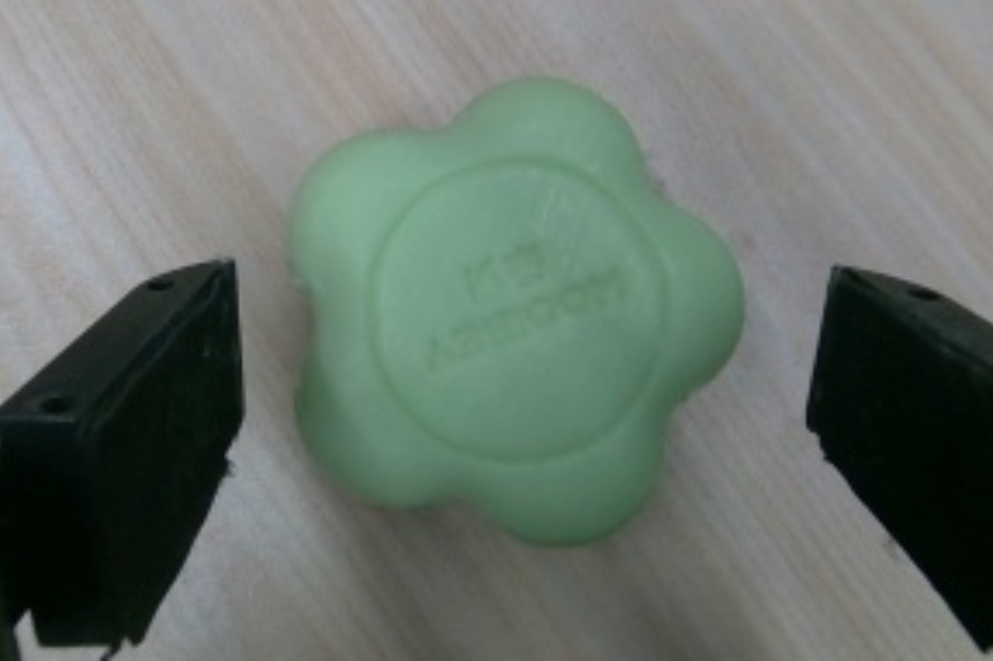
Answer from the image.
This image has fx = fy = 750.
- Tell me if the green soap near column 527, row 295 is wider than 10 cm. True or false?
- False.
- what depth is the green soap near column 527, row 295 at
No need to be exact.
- 10 cm.
